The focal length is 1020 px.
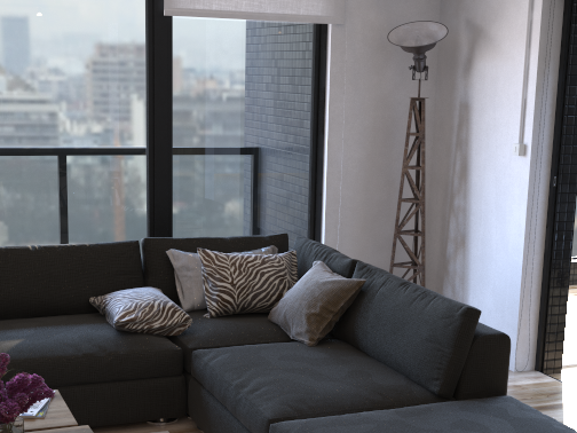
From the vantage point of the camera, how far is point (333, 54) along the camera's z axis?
227 inches

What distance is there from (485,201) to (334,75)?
43.5 inches

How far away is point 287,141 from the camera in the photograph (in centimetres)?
583

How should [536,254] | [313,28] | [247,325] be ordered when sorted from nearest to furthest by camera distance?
[247,325]
[536,254]
[313,28]

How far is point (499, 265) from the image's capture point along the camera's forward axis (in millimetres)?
5446

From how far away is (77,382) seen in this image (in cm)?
422

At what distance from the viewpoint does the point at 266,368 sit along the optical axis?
13.0 ft

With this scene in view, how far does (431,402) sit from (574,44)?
2.31 meters

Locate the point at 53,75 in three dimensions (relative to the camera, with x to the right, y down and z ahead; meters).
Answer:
(-1.20, -0.72, 5.30)

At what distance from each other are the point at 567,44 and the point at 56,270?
2.75 meters

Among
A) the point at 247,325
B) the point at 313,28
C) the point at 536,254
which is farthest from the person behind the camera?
the point at 313,28

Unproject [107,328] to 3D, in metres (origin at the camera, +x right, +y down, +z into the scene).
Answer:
(-0.81, 0.50, 4.55)

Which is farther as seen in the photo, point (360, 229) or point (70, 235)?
point (360, 229)

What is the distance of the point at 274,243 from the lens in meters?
5.27

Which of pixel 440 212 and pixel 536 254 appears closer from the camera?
pixel 536 254

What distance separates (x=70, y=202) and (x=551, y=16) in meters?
2.64

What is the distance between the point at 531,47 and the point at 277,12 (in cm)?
138

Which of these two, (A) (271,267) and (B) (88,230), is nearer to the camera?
(A) (271,267)

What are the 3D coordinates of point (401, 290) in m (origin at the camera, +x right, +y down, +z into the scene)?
(0.47, 0.31, 4.18)

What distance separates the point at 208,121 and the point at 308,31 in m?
0.77

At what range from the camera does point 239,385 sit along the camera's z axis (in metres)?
3.85

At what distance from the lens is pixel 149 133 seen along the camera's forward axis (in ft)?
18.1

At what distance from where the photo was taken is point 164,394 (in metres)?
4.35
